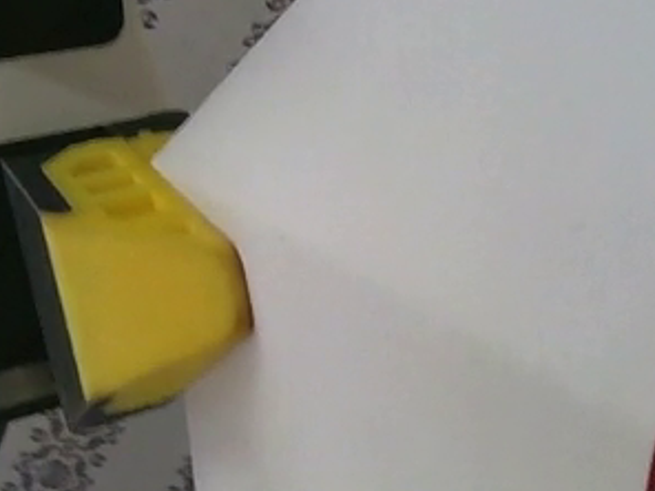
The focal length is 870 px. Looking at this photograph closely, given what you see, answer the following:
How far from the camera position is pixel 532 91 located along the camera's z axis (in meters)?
0.09

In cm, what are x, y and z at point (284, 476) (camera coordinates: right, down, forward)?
(-0.7, 3.8, 14.1)

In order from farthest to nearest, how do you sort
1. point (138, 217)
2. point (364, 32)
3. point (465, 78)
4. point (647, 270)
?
point (138, 217)
point (364, 32)
point (465, 78)
point (647, 270)

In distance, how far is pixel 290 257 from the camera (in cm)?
12.5

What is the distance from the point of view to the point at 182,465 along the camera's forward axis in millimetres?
773

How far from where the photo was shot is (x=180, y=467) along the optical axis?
774 mm

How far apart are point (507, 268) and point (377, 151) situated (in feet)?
0.10

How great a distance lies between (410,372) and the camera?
101 millimetres

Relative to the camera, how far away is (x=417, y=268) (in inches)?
3.89

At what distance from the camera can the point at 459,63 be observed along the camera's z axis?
0.10 metres

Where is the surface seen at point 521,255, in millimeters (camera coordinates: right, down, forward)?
(19, 1, 86)

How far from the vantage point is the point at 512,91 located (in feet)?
0.31

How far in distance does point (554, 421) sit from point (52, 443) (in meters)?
0.73

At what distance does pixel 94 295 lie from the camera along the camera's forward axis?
14.6cm

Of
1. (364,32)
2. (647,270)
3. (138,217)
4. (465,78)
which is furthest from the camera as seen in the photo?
(138,217)

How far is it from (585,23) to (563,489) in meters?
0.05

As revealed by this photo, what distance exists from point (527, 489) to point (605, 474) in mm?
11

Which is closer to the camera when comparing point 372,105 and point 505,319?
point 505,319

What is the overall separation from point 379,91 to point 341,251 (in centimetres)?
2.1

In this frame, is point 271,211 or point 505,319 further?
point 271,211

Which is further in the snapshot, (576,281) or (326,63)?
(326,63)

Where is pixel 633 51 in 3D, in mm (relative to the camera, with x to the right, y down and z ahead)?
(28, -18, 83)

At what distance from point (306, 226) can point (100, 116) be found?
108mm
